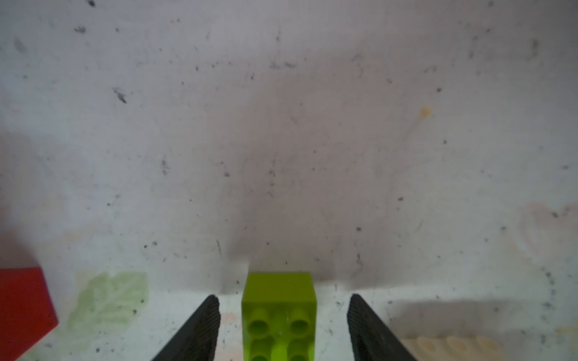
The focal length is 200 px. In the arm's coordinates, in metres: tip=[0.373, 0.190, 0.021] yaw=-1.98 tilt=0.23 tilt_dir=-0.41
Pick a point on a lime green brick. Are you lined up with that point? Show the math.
Lime green brick: at (280, 301)
Where the gripper would land: (285, 304)
Gap right in the image ~ -0.002 m
Gap up in the image ~ 0.011 m
Image right, in the arm's axes = (cos(yaw), sin(yaw)) = (cos(-1.98), sin(-1.98)) = (-0.398, -0.917)
Image up, in the arm's axes = (-sin(yaw), cos(yaw)) = (0.917, -0.398)
Move = gap right * image right + gap up * image up = -0.002 * (-0.398, -0.917) + 0.011 * (0.917, -0.398) = (0.011, -0.003) m
Target = tip + move = (0.373, 0.190) + (0.011, -0.003) = (0.384, 0.187) m
Distance to move = sqrt(0.011**2 + (-0.003)**2) = 0.011 m
Lined up (within 0.02 m)? 0.011 < 0.02, so yes
